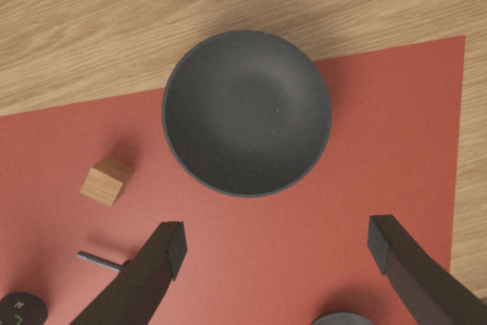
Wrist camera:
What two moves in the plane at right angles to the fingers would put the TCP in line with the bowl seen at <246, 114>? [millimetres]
23 mm left / 24 mm up
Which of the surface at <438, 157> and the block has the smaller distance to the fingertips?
the block
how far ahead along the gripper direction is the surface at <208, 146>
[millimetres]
145 mm
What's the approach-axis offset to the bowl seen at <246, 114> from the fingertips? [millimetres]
149 mm
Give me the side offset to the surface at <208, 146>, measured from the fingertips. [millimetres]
57 mm left
